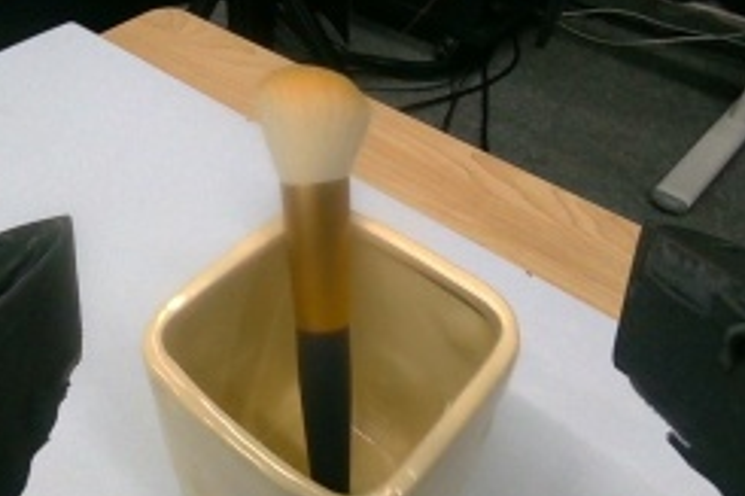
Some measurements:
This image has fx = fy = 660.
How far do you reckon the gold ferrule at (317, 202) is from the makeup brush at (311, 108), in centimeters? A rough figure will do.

3 cm.

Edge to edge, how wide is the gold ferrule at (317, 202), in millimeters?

17 mm.

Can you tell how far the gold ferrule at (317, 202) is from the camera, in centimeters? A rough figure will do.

19 cm.

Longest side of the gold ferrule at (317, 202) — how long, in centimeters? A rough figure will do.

4 cm.

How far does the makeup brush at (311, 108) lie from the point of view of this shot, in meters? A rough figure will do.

0.18 m.

